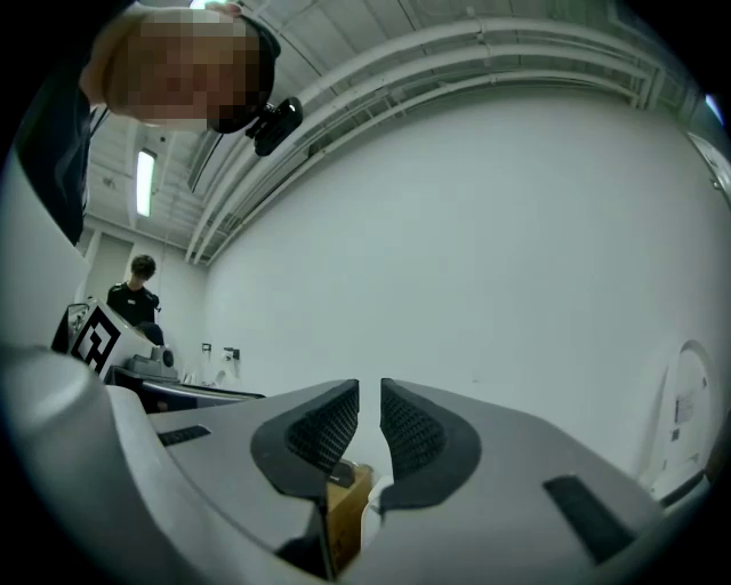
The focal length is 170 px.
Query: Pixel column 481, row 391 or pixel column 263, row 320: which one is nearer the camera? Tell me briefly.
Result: That would be pixel column 481, row 391.
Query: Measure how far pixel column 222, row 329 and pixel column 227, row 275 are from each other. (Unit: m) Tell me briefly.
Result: I get 0.703 m.
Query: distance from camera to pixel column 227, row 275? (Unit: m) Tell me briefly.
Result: Looks like 1.878 m.
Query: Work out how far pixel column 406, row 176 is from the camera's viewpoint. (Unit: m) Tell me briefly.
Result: About 0.780 m.
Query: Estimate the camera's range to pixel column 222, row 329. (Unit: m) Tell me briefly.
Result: The camera is 1.645 m from pixel column 222, row 329.
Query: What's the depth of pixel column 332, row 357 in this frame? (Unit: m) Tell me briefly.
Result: 0.755 m.
